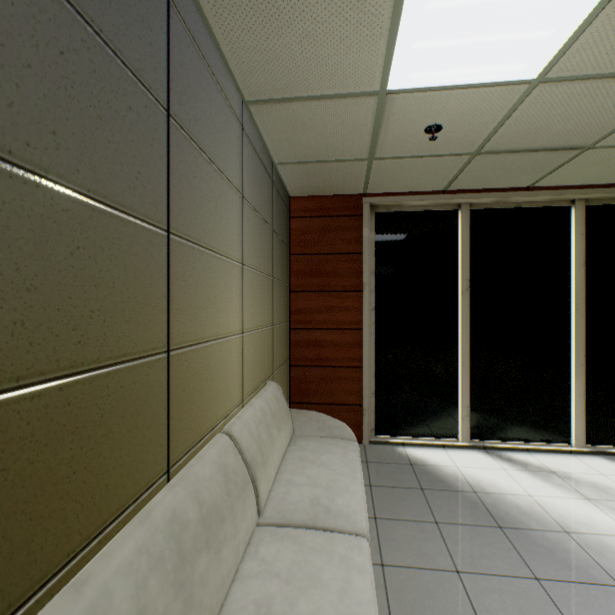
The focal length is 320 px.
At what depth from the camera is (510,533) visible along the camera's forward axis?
2531mm

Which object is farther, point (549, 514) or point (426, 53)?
point (549, 514)

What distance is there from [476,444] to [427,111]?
385 centimetres

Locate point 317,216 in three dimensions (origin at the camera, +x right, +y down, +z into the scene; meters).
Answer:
(0.13, -1.22, 4.28)

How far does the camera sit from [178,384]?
1.42 m

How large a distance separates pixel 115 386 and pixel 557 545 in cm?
325

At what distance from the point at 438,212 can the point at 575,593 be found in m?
3.82

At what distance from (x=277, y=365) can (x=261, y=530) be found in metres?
1.94

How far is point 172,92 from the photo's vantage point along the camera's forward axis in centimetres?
138

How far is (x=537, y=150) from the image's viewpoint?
3.06 meters

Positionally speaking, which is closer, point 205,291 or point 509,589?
point 205,291

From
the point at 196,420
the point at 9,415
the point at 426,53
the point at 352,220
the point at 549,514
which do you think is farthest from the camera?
the point at 352,220

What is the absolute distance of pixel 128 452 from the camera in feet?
3.57

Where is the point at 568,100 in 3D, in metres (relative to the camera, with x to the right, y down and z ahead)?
(1.89, -1.50, 2.31)

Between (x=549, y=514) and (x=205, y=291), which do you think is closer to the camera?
(x=205, y=291)

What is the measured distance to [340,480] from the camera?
215 centimetres

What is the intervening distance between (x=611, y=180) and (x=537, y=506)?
373 centimetres

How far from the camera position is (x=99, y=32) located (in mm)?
961

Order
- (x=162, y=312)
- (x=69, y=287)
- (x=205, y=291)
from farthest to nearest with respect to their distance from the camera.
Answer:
(x=205, y=291) → (x=162, y=312) → (x=69, y=287)

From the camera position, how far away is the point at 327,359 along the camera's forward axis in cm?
426

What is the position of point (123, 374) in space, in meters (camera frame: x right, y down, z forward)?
(-0.62, 0.22, 1.06)

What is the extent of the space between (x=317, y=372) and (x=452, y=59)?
3418mm

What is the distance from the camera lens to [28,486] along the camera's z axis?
74cm
